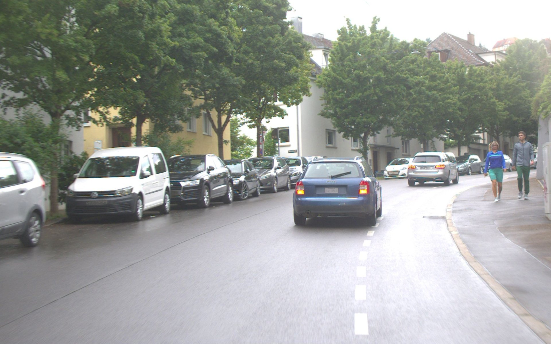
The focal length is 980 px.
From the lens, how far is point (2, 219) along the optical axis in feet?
52.1

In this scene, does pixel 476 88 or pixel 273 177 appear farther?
pixel 476 88

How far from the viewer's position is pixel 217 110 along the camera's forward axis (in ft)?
139

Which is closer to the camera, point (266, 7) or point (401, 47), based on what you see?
point (266, 7)

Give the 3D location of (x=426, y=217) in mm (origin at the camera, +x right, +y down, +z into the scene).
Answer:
(3508, 1114, 22501)

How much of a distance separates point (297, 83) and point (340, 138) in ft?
88.6

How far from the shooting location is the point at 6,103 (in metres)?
25.7

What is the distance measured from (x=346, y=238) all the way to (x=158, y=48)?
11.2m

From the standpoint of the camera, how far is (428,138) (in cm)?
7496

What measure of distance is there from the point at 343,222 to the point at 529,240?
536 centimetres

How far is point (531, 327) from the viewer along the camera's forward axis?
8850mm

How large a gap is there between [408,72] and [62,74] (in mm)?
41763

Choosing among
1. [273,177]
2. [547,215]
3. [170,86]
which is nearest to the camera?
[547,215]

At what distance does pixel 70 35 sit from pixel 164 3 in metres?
2.70

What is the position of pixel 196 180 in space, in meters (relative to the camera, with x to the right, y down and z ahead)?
(-2.24, 0.35, 28.45)

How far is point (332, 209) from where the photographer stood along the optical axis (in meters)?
19.4

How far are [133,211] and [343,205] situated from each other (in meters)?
6.02

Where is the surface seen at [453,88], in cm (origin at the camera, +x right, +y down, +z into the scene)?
(1334, -589, 7279)

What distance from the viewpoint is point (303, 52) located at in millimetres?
41593

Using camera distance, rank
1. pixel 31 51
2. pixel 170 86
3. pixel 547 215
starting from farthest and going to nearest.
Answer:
1. pixel 170 86
2. pixel 31 51
3. pixel 547 215

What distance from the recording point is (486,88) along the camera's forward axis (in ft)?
256

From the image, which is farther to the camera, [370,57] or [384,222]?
[370,57]

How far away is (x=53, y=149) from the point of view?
23035 mm
